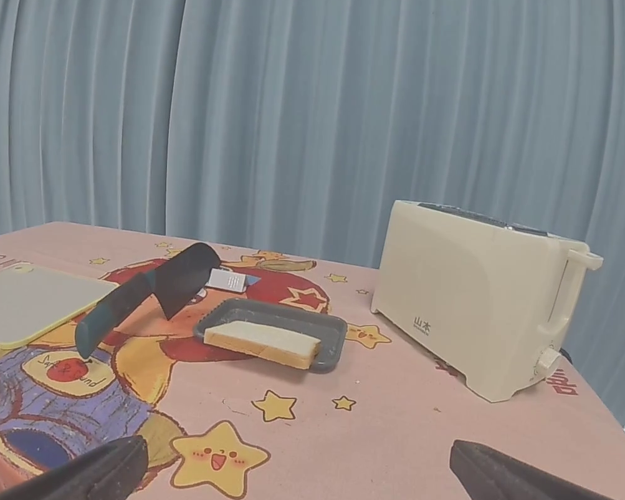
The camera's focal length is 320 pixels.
1. Say the depth of pixel (x=396, y=232). Give it in cm. A rough figure will do. Number only.
40
2. How far off is pixel (x=47, y=137) from whoever took this picture, in cm? A rough figure will do. Number only.
132
3. From the camera, how far is pixel (x=64, y=174), in cm? A rough figure will do. Number only.
134
4. From where the camera stands, is pixel (x=250, y=196) or pixel (x=465, y=201) closer?
pixel (x=465, y=201)
5. What's the z-distance of pixel (x=394, y=98) from the camera, in cm? A rough figure will do. Number only.
101
6. Guess how far pixel (x=495, y=197) is from the lens. Give it in cm. A rough figure will do. Number only.
103
